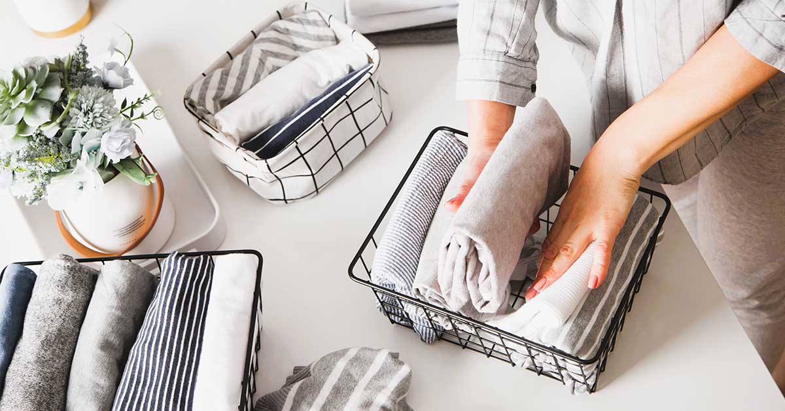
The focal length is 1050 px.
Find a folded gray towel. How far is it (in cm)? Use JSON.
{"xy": [497, 217], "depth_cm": 97.9}
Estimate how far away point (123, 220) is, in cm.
116.5
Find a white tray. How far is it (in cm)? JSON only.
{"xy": [176, 186], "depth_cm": 129.5}
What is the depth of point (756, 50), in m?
0.97
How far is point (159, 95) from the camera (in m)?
1.39
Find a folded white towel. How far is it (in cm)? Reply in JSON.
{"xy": [289, 89], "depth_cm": 127.3}
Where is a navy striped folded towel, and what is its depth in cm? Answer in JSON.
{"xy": [302, 118], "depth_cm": 123.5}
